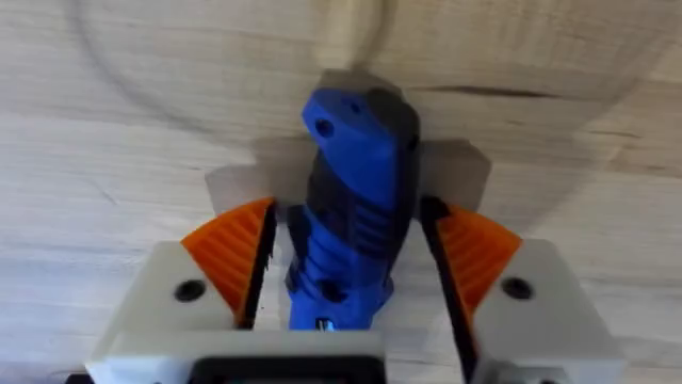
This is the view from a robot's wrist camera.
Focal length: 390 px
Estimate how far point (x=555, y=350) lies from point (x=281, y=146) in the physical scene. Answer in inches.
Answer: Approximately 5 in.
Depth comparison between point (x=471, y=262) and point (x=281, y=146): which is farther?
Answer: Point (x=281, y=146) is more distant.
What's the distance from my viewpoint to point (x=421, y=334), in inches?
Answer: That's 11 in.
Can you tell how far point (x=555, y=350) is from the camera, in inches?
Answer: About 4 in from the camera.
